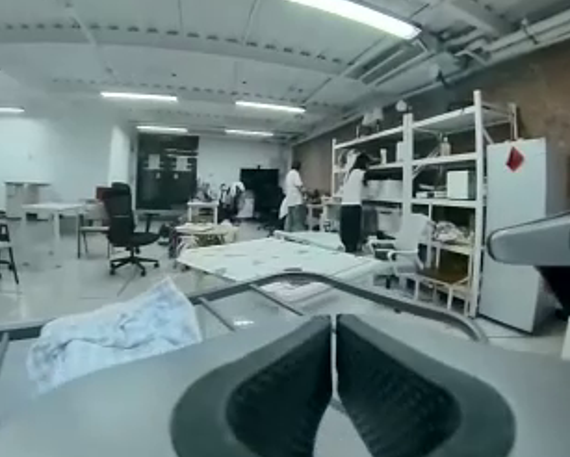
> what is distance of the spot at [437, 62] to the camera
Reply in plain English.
The range from the camera to the spot at [437, 62] is 2.48m.
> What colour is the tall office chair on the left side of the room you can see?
The office chair on the left is black.
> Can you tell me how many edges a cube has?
A cube has 12 edges.
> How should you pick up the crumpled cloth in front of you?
Pinch a raised fold and lift gently.
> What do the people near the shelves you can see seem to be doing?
Standing and working by the shelves.
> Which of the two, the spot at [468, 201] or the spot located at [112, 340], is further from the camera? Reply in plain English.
Checking the spot at [468, 201] against the spot located at [112, 340], the farther from the camera turns out to be the spot at [468, 201].
